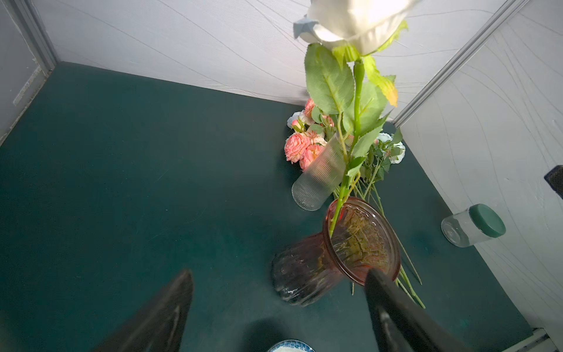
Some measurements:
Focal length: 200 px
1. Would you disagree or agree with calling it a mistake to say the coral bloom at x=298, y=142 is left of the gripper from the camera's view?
agree
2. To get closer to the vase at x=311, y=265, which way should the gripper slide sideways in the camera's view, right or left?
right
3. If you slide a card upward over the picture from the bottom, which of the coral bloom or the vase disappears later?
the coral bloom
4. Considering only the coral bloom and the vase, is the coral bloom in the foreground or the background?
the background
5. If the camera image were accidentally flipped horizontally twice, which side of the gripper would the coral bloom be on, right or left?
right
